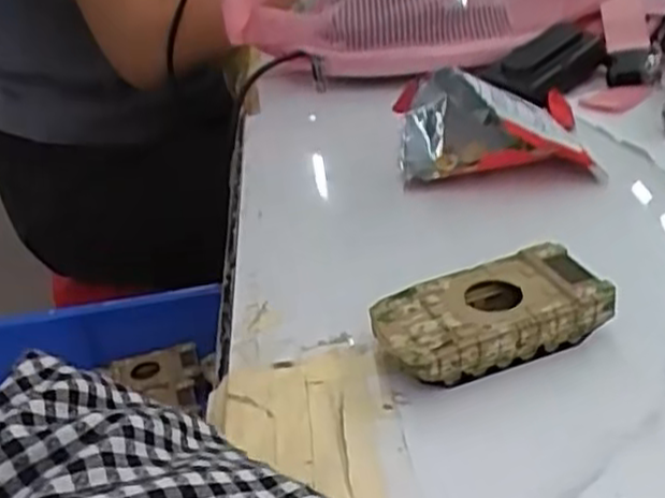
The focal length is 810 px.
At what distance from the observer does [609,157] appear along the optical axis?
48.2cm

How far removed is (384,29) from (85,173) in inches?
17.04

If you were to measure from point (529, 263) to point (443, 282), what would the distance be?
0.135 feet

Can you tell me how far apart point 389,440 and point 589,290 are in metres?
0.105

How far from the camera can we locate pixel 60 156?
897 millimetres

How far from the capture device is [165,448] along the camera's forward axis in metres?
0.264

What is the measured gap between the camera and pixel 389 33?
63.9cm

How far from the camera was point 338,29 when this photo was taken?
2.053 ft

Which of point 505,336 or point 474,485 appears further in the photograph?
point 505,336

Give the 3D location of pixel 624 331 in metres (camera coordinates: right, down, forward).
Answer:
(0.127, 0.036, 0.349)

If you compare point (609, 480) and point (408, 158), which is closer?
point (609, 480)

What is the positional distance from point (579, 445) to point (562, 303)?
6.2 cm

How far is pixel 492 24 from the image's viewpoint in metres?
0.669

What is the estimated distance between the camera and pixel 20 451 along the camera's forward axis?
24.1cm

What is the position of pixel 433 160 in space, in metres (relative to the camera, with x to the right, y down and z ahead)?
(0.063, -0.055, 0.506)

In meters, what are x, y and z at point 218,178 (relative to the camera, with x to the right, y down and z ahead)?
(-0.115, -0.071, 0.824)

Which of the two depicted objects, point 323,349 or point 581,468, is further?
point 323,349

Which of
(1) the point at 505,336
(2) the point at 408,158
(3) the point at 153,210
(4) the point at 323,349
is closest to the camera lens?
(1) the point at 505,336

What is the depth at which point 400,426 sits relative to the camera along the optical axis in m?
0.316

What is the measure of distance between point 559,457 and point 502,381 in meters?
0.051

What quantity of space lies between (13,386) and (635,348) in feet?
0.799

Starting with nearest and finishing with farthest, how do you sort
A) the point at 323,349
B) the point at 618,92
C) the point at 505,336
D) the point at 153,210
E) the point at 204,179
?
1. the point at 505,336
2. the point at 323,349
3. the point at 618,92
4. the point at 204,179
5. the point at 153,210

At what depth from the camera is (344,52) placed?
0.613 meters
